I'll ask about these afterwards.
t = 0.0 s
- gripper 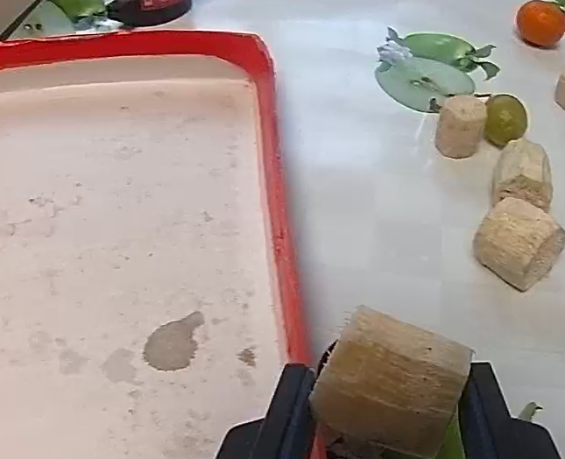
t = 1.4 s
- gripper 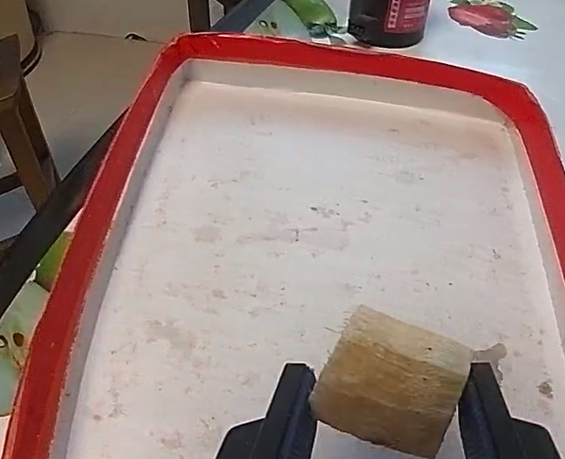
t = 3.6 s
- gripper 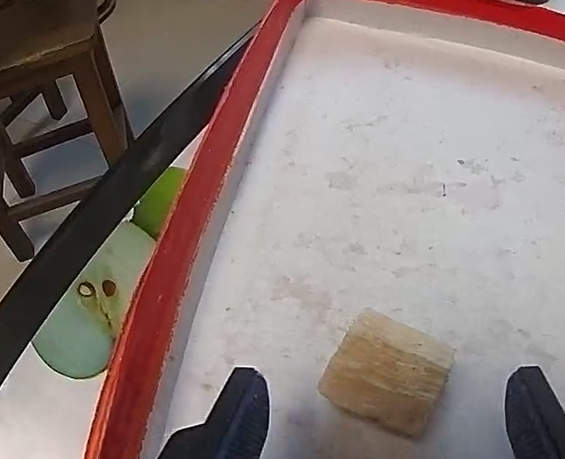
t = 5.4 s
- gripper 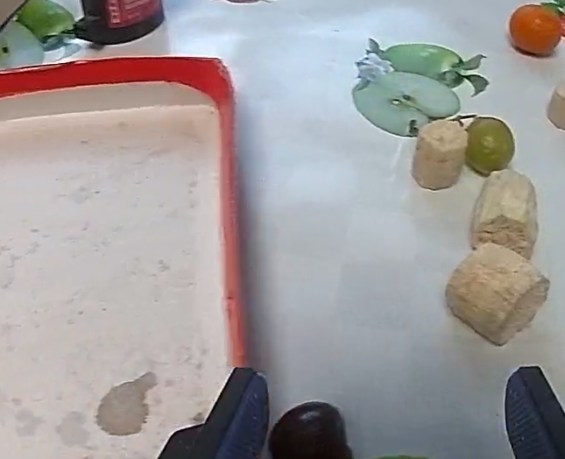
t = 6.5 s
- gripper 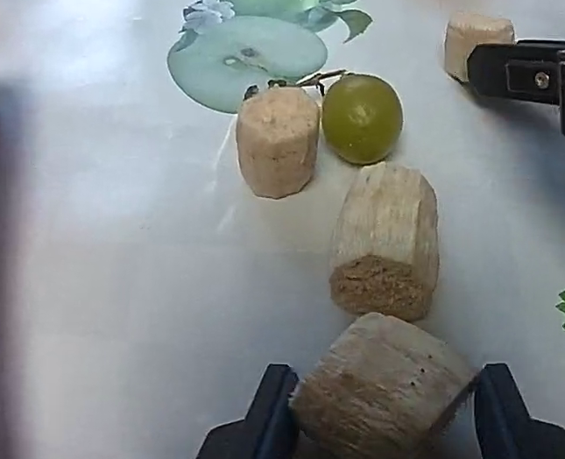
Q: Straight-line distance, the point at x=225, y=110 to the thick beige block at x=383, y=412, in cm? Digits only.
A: 12.2
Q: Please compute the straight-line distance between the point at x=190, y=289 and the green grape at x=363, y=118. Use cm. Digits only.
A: 7.1
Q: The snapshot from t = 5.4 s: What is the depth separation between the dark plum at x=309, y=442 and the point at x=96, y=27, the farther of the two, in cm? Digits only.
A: 17.0
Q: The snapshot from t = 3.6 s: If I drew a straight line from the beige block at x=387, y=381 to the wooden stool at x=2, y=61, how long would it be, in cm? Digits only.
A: 94.8
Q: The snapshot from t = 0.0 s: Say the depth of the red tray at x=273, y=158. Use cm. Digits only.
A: 22.8
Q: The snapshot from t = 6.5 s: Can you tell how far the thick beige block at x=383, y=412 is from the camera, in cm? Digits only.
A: 9.9
